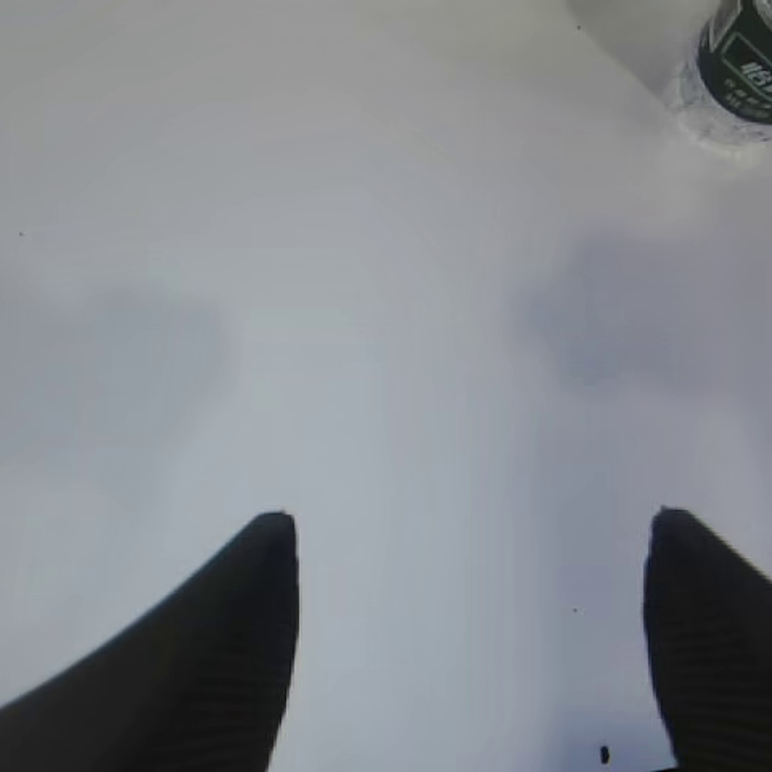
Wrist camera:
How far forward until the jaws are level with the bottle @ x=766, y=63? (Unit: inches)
8.6
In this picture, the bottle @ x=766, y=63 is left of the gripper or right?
right
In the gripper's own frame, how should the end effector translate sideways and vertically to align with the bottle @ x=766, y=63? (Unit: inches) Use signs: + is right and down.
4.4, -2.7
